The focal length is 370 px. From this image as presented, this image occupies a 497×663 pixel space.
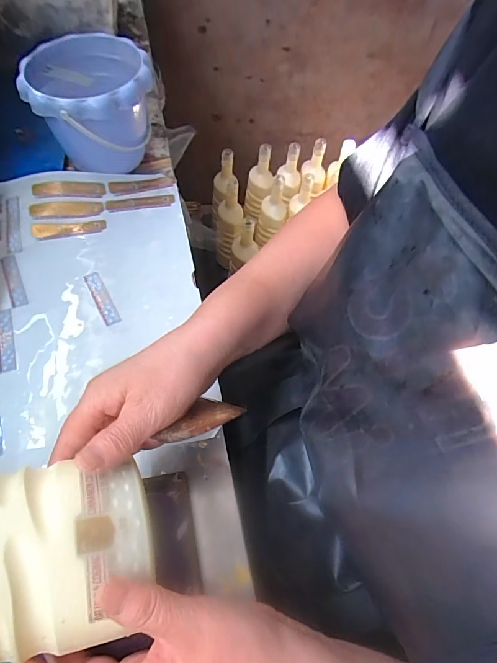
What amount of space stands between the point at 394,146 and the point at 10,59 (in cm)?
70.2

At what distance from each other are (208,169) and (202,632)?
1.514m

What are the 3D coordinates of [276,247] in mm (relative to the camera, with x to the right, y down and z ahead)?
(20, -64, 315)

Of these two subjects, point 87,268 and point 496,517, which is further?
point 87,268

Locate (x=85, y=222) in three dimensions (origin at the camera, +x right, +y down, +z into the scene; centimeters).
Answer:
(-21.8, -13.8, 49.9)

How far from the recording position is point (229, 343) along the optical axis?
10.24 inches

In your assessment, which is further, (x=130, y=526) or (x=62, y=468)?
(x=62, y=468)

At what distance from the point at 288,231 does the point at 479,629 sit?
0.280 metres

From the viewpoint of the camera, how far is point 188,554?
264mm

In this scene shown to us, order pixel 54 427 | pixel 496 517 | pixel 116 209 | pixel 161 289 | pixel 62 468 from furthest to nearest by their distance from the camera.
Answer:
pixel 116 209 → pixel 161 289 → pixel 54 427 → pixel 62 468 → pixel 496 517

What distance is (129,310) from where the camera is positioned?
1.390 feet

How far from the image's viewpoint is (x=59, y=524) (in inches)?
7.22

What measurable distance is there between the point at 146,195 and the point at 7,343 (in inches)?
10.60

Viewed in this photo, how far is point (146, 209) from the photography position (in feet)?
1.688

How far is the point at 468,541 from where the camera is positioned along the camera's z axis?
16.4cm

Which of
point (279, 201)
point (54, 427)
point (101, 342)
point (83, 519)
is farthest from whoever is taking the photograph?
point (279, 201)

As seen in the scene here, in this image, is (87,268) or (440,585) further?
(87,268)

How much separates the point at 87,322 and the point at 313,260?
0.847 ft

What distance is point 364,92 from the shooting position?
4.364 ft

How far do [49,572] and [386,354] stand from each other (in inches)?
8.36

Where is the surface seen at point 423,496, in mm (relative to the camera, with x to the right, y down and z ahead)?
(84, 81, 177)

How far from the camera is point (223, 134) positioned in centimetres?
133.9

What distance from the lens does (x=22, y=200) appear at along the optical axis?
49.0cm
